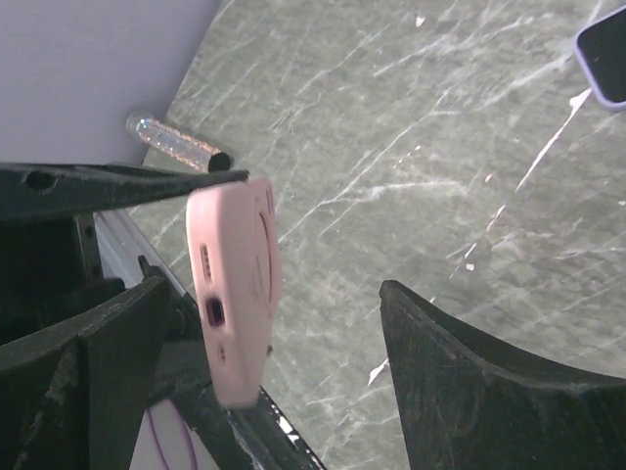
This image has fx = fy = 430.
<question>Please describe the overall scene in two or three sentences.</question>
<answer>A dark gripper holds a pink phone case on its edge above a grey surface with white, marble-like veining. A clear, glittery tube with a dark end lies near the upper left, beside a plain greyish-purple area. Part of a flat, dark object with a lavender edge is visible at the upper right.</answer>
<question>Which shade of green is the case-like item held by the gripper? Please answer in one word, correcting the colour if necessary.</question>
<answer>Pink</answer>
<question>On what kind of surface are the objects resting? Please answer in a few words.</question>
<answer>A grey, marble-patterned surface</answer>
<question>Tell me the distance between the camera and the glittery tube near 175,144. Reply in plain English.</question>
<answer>About 59.2 centimeters from the camera.</answer>
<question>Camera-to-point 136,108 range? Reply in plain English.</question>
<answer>Looks like 67.0 centimeters.</answer>
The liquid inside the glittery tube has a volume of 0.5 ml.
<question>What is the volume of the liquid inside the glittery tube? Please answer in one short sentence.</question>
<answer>The volume of the liquid inside the glittery tube is 0.5 ml.</answer>
